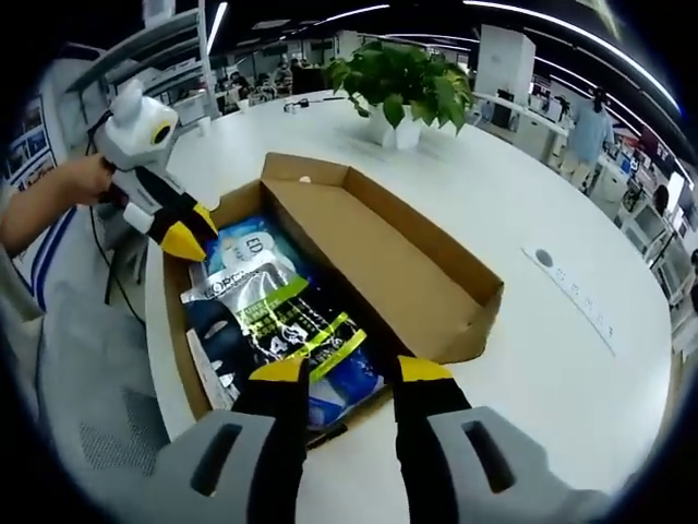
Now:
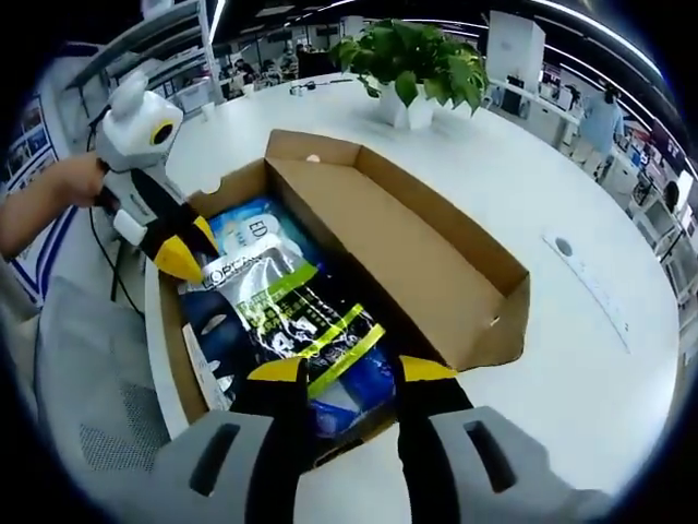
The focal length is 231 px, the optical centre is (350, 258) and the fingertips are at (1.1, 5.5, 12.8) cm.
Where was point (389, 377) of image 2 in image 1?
[373, 376]
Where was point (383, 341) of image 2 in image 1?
[365, 344]
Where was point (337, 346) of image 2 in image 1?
[325, 348]
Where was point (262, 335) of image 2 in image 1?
[259, 339]
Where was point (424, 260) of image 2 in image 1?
[404, 274]
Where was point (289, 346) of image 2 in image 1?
[283, 348]
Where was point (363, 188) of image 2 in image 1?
[351, 208]
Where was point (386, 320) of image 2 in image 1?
[367, 326]
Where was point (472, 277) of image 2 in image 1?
[449, 288]
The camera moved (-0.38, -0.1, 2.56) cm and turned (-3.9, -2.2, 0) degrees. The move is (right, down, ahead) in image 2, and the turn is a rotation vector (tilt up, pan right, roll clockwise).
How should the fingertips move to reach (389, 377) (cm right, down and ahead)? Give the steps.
Match in image 1: (373, 376)
Lens distortion: small
With the camera's turn undone = (373, 376) rotated by (3.9, 2.2, 0) degrees = (381, 357)
Parallax in y = 357 − 377 = -20 px
Pixels from centre = 357 − 258 = 99 px
Depth = (focal length × move down − pixels from centre × move ahead) ÷ parallax = (231 × (-0.1) − 99 × 2.56) ÷ (-20) = (-23.1 − 253.44) ÷ (-20) = -276.54 ÷ (-20) = 13.8 cm
Right of the camera ≈ 2.7 cm
Down from the camera ≈ 8.0 cm
From the fingertips = (right, down, depth) − fingertips = (2.7, 8.0, 13.8) − (1.1, 5.5, 12.8) = (1.6, 2.5, 1.0) cm
Between the fingers? no
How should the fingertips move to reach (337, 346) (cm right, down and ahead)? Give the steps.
Match in image 1: (325, 348)
Lens distortion: too large to triangulate
Depth by eye ≈ 14.5 cm
Right of the camera ≈ -0.8 cm
Down from the camera ≈ 5.9 cm
From the fingertips = (right, down, depth) − fingertips = (-0.8, 5.9, 14.5) − (1.1, 5.5, 12.8) = (-1.9, 0.4, 1.7) cm
Between the fingers? no
